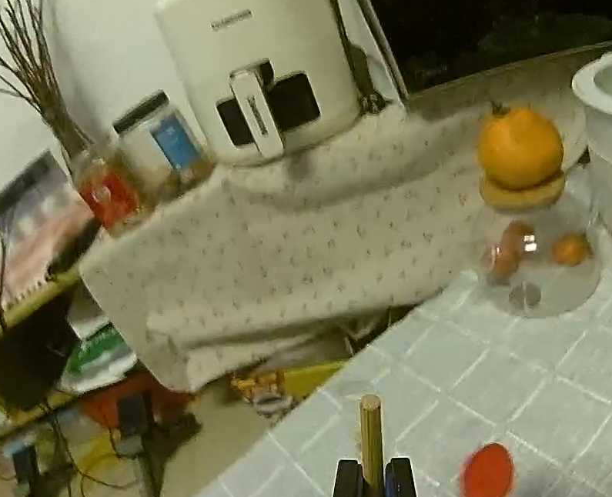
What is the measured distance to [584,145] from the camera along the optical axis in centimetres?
58.6

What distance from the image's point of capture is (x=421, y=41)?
1.679 ft

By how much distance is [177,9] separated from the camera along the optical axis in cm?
55.9

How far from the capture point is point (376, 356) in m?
0.483

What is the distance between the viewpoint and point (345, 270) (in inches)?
27.85

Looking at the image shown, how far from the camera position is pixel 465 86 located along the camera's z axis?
0.578 m

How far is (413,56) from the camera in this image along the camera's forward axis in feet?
1.717

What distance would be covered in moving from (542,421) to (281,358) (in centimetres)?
47.5

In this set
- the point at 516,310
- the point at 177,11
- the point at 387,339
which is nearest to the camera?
the point at 516,310

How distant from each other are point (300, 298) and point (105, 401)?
536 millimetres

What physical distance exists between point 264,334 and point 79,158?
1.356 ft

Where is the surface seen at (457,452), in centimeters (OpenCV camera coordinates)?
(12.4, 16.7, 35.0)

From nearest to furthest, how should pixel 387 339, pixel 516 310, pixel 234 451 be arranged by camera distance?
pixel 516 310
pixel 387 339
pixel 234 451

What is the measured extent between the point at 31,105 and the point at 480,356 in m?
0.868

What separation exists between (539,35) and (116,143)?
0.598 metres

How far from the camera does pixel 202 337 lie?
0.762m

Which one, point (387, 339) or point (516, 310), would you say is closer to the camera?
point (516, 310)

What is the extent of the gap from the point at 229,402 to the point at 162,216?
0.433 m

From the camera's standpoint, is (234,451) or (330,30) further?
(234,451)

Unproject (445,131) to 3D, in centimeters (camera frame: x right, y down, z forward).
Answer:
(17.9, -16.2, 60.5)

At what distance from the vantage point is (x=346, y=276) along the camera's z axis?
0.706 metres

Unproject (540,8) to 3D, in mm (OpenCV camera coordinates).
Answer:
(264, -310, 476)

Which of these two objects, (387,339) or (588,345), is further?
(387,339)
